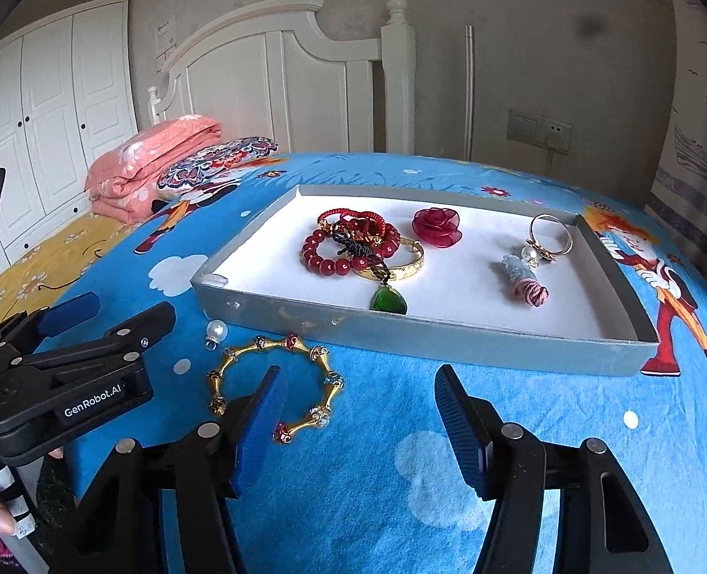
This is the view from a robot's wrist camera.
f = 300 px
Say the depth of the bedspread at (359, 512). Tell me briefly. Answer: The camera sees the bedspread at (359, 512) at a depth of 9.6 centimetres.
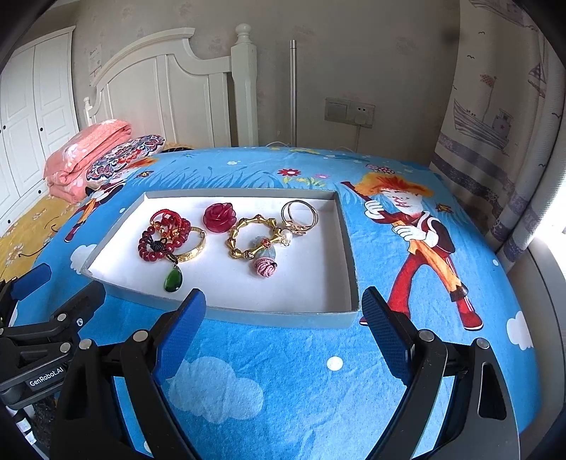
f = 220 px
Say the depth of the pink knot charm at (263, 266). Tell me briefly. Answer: The camera sees the pink knot charm at (263, 266) at a depth of 19.8 centimetres.
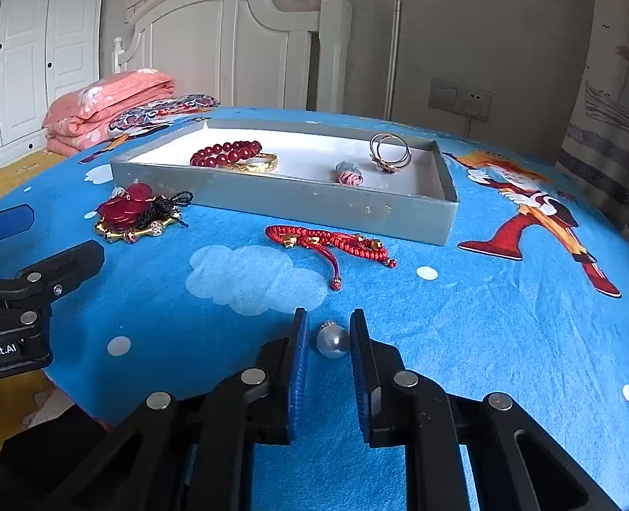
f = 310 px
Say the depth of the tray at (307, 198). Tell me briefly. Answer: The camera sees the tray at (307, 198) at a depth of 19.7 centimetres.
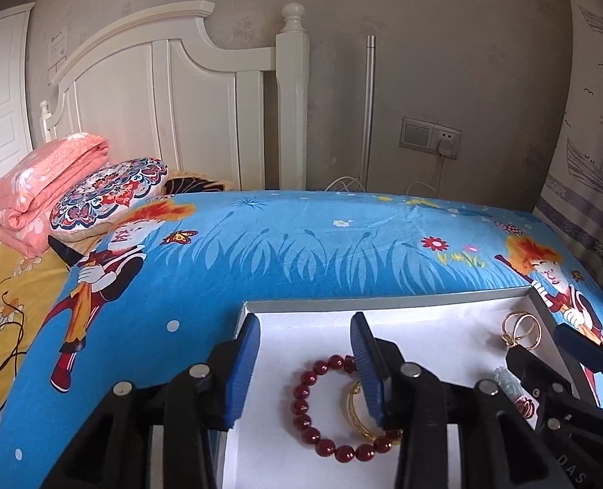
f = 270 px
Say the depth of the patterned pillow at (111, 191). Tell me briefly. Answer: The camera sees the patterned pillow at (111, 191) at a depth of 50.4 centimetres.
